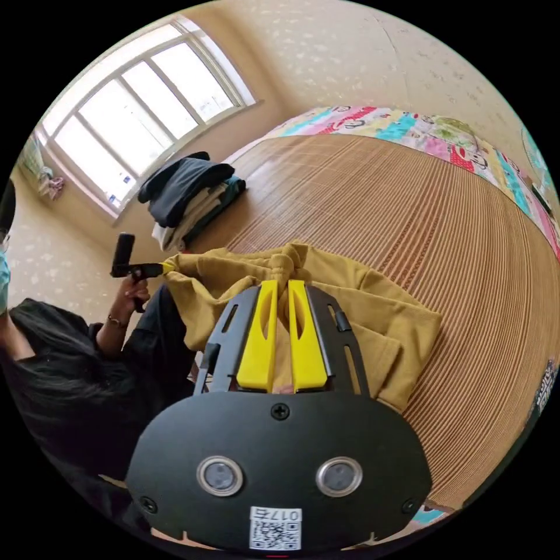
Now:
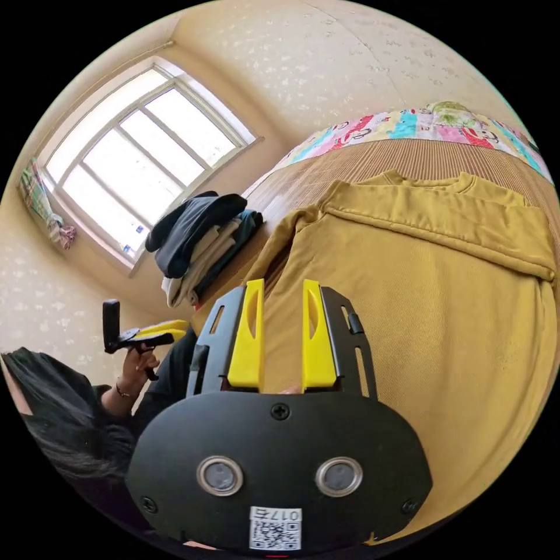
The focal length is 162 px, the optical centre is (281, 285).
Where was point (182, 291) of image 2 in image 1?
[173, 239]
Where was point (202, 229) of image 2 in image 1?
[196, 190]
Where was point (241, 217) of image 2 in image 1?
[228, 183]
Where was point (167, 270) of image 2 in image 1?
[165, 221]
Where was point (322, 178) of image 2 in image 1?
[302, 160]
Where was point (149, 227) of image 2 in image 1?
[135, 178]
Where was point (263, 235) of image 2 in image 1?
[245, 200]
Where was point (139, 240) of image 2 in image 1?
[125, 190]
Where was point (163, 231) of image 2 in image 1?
[156, 185]
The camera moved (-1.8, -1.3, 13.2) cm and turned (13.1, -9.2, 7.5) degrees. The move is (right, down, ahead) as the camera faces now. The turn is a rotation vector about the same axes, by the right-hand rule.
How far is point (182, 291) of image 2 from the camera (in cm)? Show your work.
Match in image 1: (173, 239)
Lens distortion: too large to triangulate
Depth by eye ≈ 38.1 cm
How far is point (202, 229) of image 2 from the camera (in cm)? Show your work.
Match in image 1: (196, 190)
Lens distortion: too large to triangulate
Depth by eye ≈ 34.4 cm
